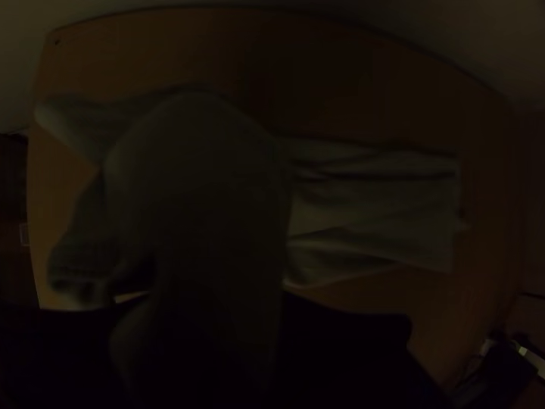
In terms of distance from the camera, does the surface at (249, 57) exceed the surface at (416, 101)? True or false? false
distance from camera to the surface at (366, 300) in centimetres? 31.8
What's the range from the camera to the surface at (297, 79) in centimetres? 31.2
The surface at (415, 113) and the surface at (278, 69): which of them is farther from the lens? surface at (415, 113)
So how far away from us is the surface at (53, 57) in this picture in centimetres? 22.2
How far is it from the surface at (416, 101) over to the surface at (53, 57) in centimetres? 56.3
